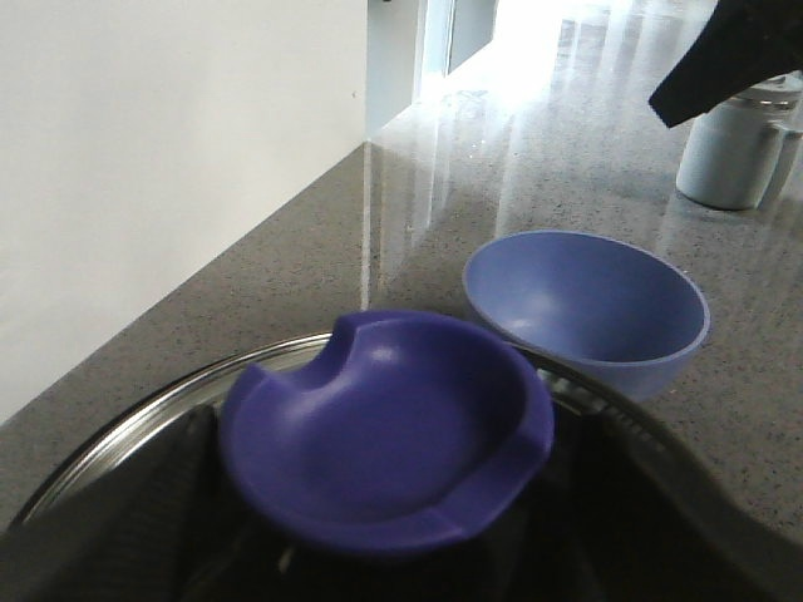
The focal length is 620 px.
| the light blue bowl @ (592, 301) horizontal offset from tool tip | Right 14.4 cm. |
| depth to the light blue bowl @ (592, 301) | 45.3 cm. |
